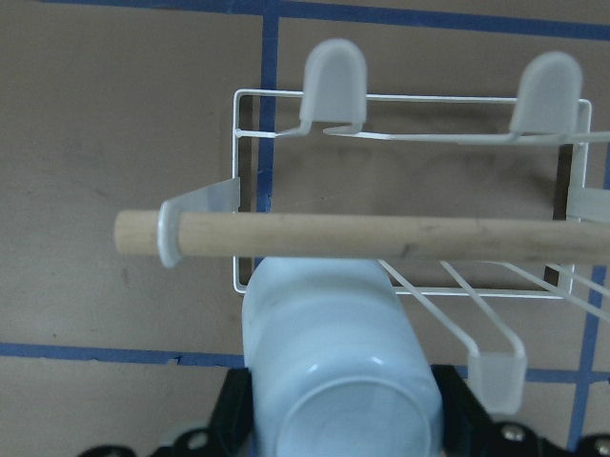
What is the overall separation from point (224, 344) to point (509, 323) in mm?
202

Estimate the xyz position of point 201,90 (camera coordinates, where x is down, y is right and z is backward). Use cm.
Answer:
(-8.9, -6.8, -28.7)

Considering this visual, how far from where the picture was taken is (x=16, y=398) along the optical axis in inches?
12.46

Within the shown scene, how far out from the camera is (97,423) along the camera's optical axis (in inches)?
12.60

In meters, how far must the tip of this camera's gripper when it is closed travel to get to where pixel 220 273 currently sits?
0.164

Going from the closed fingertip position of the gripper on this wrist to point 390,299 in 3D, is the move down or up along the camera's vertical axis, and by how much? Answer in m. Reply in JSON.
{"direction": "up", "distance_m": 0.032}

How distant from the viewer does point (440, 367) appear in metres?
0.151

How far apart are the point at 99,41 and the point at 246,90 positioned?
0.326 ft

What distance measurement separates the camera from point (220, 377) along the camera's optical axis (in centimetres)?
31.7

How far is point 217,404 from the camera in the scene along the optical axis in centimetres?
12.9

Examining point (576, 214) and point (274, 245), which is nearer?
point (274, 245)

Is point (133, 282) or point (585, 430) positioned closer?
point (133, 282)

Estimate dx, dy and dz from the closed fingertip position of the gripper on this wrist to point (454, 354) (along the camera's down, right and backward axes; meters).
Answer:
(0.032, 0.093, -0.156)

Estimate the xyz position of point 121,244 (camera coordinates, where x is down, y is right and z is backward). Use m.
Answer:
(0.004, -0.053, -0.127)

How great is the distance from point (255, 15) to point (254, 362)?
0.224 metres

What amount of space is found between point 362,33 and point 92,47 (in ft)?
0.565

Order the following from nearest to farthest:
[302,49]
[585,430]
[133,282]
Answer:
[302,49] < [133,282] < [585,430]

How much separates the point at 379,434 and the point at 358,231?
0.057 metres

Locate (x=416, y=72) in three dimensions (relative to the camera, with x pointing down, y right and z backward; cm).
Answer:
(-10.1, 7.1, -28.7)

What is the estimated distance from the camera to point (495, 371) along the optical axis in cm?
15.3

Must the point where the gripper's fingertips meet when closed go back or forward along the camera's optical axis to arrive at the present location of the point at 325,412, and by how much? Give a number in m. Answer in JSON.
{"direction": "back", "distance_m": 0.039}

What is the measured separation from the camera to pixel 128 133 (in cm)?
29.1

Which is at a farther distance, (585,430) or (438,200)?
(585,430)

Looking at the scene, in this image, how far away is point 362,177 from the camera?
296 millimetres

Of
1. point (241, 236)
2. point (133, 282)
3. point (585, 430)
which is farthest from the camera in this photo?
point (585, 430)

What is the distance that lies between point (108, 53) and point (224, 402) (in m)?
0.247

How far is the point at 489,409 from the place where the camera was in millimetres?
155
